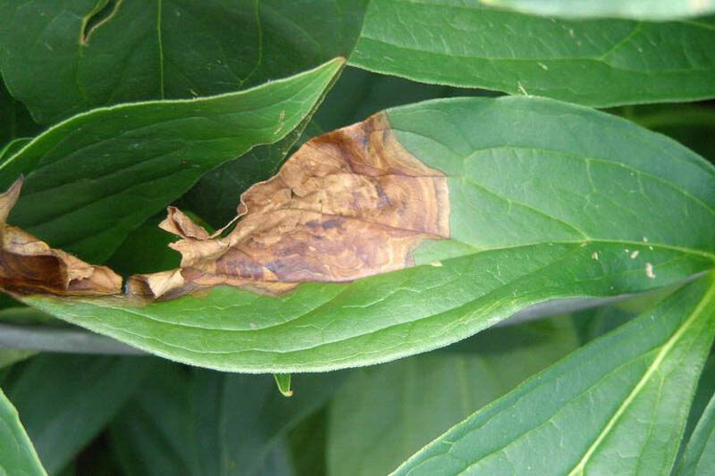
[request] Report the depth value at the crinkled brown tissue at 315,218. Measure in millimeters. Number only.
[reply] 183
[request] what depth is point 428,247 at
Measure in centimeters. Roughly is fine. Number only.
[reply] 18
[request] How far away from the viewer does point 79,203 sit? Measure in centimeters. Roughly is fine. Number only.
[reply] 18
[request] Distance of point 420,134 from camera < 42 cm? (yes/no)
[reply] Yes
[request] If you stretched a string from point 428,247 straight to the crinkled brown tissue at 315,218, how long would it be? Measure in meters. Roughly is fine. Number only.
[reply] 0.02
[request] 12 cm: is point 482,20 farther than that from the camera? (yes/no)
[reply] Yes
